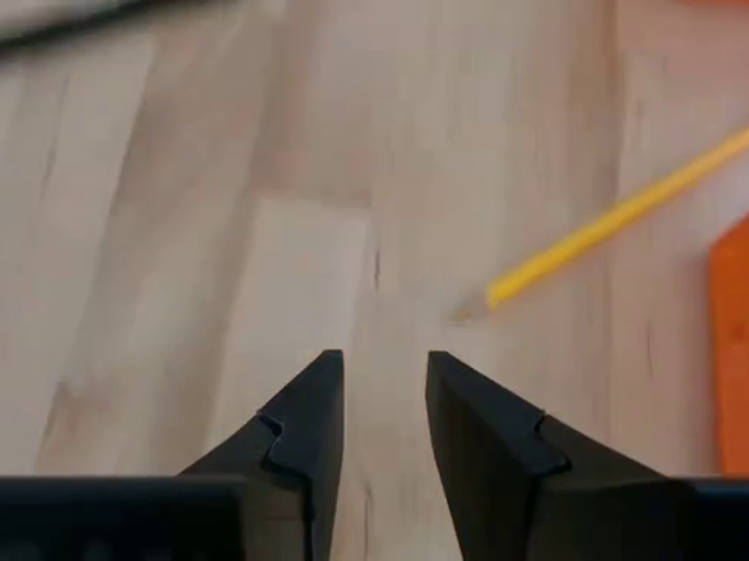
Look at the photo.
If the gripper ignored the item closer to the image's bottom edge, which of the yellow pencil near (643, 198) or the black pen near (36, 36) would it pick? the black pen
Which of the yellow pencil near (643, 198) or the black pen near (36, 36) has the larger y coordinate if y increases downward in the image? the yellow pencil
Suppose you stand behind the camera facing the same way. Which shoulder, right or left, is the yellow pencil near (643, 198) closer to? right
